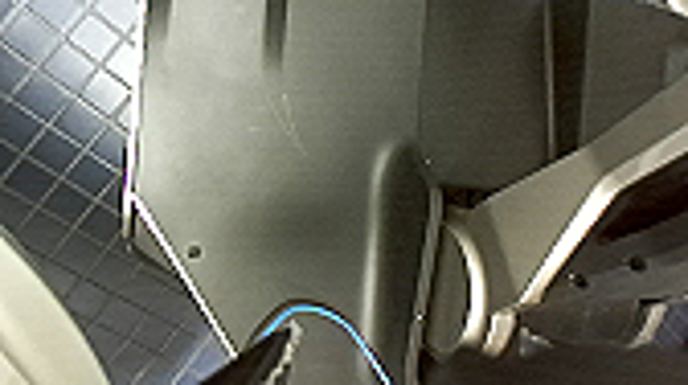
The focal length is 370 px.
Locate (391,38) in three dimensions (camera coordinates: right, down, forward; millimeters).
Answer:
(45, -141, 315)

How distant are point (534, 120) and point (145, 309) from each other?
60.1cm

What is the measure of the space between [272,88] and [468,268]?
0.657 ft

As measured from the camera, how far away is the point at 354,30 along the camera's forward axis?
0.997 feet

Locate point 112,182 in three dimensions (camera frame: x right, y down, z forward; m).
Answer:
(-0.324, -0.029, 0.524)

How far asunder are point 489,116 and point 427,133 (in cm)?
7.7

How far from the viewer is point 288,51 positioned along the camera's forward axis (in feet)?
0.946

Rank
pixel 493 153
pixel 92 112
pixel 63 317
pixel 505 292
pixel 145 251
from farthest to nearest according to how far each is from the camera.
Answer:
pixel 92 112 → pixel 493 153 → pixel 145 251 → pixel 505 292 → pixel 63 317

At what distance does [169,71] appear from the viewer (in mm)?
262

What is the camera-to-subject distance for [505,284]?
0.241m

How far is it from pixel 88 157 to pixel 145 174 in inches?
12.96

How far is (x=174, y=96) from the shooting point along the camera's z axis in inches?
10.39

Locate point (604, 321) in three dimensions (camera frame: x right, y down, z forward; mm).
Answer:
(206, 92, 283)

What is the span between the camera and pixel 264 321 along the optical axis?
0.955 ft

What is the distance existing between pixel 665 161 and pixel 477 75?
237mm

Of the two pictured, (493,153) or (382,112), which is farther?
(493,153)

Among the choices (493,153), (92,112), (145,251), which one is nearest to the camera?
(145,251)

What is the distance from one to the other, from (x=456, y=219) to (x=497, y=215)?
37 mm

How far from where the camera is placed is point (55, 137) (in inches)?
19.35

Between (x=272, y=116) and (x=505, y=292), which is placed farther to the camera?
(x=272, y=116)

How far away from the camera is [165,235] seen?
266 millimetres

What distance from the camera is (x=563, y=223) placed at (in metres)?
0.214

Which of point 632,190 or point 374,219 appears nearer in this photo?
point 632,190
